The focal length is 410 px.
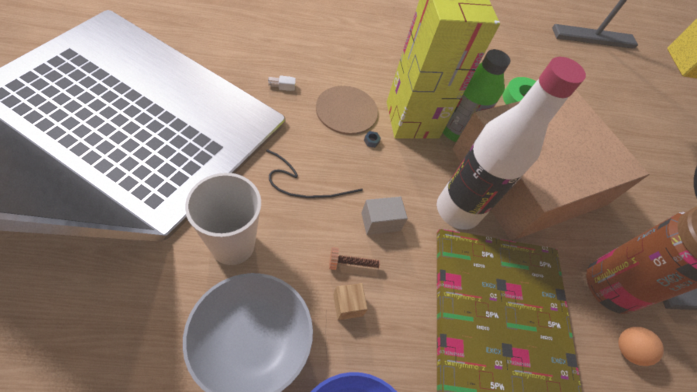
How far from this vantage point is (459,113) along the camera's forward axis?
1.781 ft

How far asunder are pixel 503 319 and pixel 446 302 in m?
0.065

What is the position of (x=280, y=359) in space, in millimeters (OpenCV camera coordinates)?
(-66, 158, 396)

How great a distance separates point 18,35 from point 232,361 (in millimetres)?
540

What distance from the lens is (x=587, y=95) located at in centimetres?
68.0

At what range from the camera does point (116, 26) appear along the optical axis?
58.4cm

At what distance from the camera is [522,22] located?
0.761 m

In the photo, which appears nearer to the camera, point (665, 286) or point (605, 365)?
point (665, 286)

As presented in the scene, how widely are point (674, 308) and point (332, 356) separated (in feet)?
1.363

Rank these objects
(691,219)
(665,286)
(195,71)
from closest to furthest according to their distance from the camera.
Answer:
(691,219) < (665,286) < (195,71)

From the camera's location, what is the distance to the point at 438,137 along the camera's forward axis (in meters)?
0.578

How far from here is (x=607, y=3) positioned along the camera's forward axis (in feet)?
2.760

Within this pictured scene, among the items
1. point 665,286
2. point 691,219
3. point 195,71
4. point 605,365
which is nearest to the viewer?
point 691,219

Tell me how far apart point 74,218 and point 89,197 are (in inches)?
3.28

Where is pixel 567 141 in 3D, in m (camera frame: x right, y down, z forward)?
(0.271, -0.067, 0.506)

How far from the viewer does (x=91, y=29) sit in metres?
0.573

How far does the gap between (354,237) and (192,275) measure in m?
0.182

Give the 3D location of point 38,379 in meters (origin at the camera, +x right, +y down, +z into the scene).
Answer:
(-0.275, 0.163, 0.364)

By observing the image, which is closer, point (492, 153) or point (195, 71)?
point (492, 153)

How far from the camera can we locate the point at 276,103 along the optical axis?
0.570 m

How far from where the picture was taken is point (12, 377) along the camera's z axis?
36.2cm

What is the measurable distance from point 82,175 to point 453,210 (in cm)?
42.5
